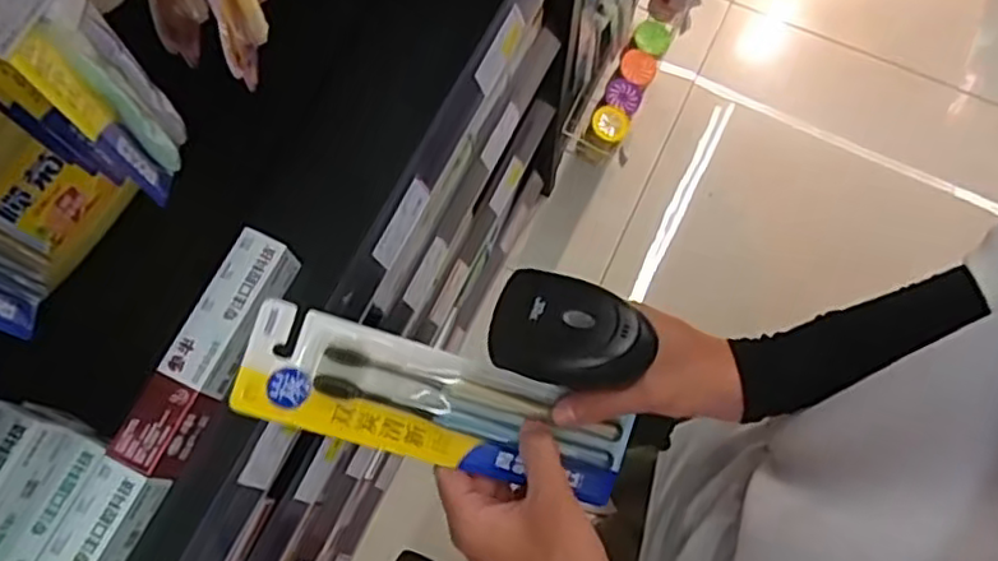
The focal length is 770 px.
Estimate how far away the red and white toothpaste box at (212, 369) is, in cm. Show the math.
Edge pixels: (277, 240), (137, 472)
Real size ≈ 24.3 cm
Size in pixels = √((277 - 137)² + (472 - 240)²) = 271 px
Distance from the camera = focal length · real size / size in pixels = 770 · 24.3 / 271 = 69.0 cm
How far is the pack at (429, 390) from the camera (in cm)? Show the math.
Edge pixels: (243, 352), (623, 461)
Real size ≈ 23.1 cm
Size in pixels = √((623 - 243)² + (461 - 352)²) = 395 px
Distance from the camera = focal length · real size / size in pixels = 770 · 23.1 / 395 = 45.0 cm
